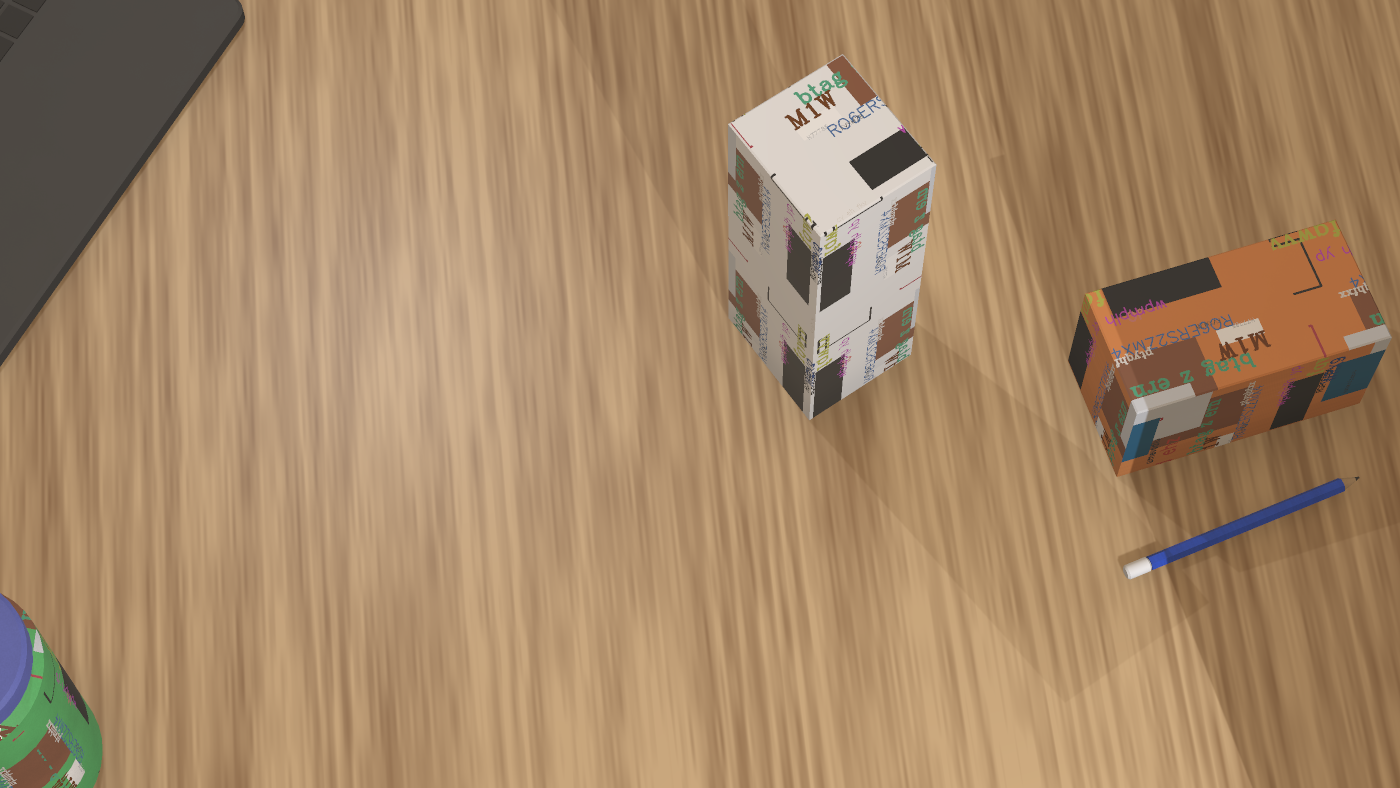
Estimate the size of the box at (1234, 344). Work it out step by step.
Actual size ≈ 15.0 cm
Endpoints: (1081, 391), (1374, 302)
Apparent size = sqrt((1374 - 1081)^2 + (391 - 302)^2) = 306 px
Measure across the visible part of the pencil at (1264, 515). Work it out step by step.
Actual size ≈ 13.1 cm
Endpoints: (1124, 573), (1359, 477)
Apparent size = sqrt((1359 - 1124)^2 + (573 - 477)^2) = 254 px
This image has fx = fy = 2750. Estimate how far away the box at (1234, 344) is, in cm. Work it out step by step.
Depth = focal length * actual size / apparent size = 2750 * 15.0 / 306 = 134.8 cm
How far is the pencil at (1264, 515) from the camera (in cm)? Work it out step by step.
Depth = focal length * actual size / apparent size = 2750 * 13.1 / 254 = 141.8 cm
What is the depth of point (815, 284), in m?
1.264
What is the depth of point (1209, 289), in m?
1.341
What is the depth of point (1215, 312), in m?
1.335
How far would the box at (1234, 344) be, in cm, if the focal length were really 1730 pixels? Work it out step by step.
Depth = focal length * actual size / apparent size = 1730 * 15.0 / 306 = 84.8 cm
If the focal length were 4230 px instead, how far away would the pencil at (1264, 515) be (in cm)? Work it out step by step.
Depth = focal length * actual size / apparent size = 4230 * 13.1 / 254 = 218.2 cm
